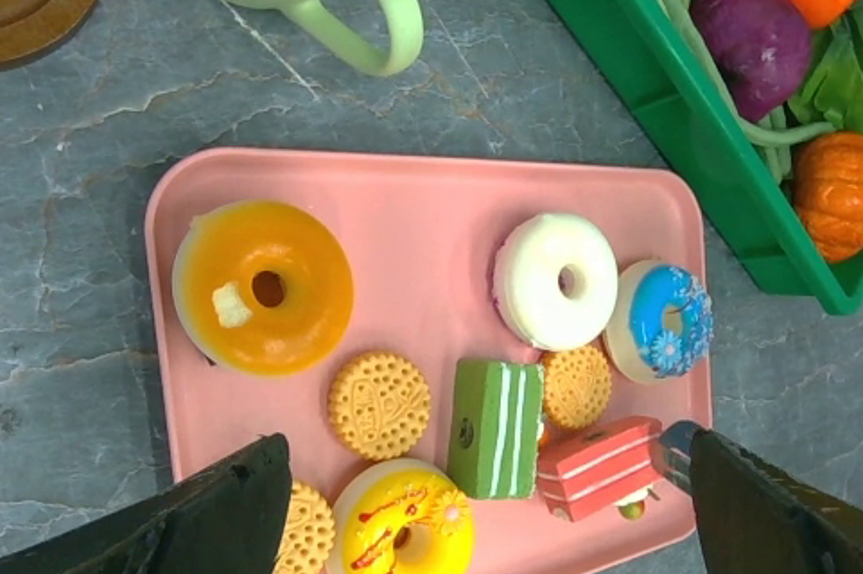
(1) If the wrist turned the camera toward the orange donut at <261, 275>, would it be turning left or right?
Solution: Left
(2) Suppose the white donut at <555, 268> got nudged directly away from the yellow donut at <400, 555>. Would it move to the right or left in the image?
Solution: Right
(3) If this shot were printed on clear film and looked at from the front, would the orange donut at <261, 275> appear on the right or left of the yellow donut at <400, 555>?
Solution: Left
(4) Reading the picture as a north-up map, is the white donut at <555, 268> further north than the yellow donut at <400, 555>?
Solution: Yes
